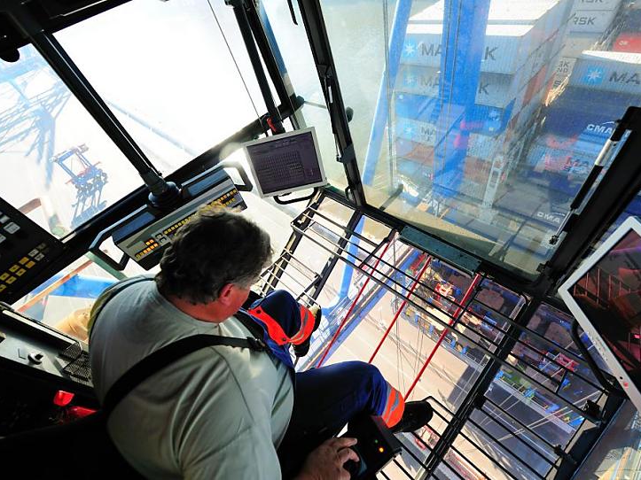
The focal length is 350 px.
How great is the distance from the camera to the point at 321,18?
1661 millimetres

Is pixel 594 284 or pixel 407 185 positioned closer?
pixel 594 284

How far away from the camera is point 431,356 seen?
6.05ft

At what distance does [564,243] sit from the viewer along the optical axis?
1484 millimetres

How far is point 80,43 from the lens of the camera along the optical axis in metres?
1.51

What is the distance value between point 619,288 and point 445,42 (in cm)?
114

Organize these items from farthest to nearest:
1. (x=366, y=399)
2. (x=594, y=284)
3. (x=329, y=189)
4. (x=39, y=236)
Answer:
(x=329, y=189) > (x=39, y=236) > (x=366, y=399) > (x=594, y=284)

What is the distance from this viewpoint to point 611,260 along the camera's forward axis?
1.09m

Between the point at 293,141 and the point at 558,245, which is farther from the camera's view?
the point at 293,141

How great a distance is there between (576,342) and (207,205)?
175cm

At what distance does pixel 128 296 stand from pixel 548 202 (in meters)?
1.71

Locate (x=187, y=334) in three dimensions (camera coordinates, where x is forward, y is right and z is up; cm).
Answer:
(90, -34, -24)

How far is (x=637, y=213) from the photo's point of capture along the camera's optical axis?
4.24ft

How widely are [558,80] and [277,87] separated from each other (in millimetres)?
1487

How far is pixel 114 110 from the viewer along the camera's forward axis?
1.71 metres

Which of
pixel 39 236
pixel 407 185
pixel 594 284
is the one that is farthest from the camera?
pixel 407 185

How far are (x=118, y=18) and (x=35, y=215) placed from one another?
3.28ft

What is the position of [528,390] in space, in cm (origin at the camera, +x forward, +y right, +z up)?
(197, 119, -86)

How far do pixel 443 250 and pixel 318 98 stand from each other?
124cm

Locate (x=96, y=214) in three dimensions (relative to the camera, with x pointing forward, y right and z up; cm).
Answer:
(191, -123, 14)

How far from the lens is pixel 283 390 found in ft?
3.72

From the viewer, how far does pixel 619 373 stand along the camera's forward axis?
3.59ft

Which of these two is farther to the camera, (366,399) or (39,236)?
(39,236)
